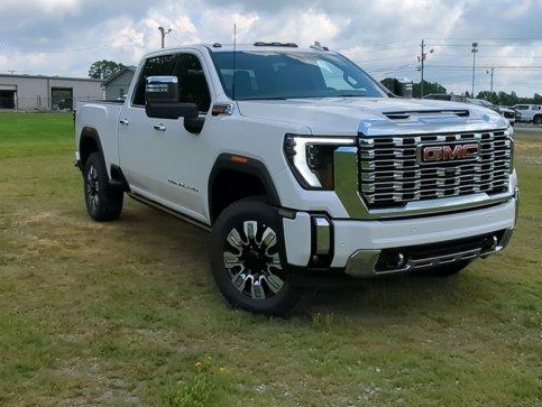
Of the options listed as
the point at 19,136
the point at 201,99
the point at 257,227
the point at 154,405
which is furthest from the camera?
the point at 19,136

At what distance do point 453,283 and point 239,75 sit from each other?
2.50 metres

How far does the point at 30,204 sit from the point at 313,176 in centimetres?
628

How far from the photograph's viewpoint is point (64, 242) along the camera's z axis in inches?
273

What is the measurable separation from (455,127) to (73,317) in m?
2.93

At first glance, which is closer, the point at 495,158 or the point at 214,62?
the point at 495,158

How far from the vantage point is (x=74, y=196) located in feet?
33.0

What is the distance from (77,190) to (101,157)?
3.43 m

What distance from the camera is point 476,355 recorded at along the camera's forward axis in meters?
4.01

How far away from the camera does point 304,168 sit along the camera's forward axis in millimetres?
4147

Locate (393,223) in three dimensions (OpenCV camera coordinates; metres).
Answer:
(0.77, 0.13, 4.13)

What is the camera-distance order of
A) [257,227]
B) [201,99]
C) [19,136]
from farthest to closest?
[19,136] > [201,99] > [257,227]

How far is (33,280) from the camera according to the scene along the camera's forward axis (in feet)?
18.2

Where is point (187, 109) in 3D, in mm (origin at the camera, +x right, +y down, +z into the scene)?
(-637, -725, 5044)

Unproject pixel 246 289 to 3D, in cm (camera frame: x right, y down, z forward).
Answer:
(-17, 61, 470)

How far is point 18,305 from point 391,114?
3023 mm

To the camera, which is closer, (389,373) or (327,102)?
(389,373)

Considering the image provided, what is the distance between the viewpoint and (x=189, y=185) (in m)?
5.47

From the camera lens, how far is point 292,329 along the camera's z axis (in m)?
4.43

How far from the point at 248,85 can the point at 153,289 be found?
1.82m

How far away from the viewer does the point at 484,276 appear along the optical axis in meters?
5.73

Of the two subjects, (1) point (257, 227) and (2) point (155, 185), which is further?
(2) point (155, 185)

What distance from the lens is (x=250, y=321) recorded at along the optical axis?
4.55 meters
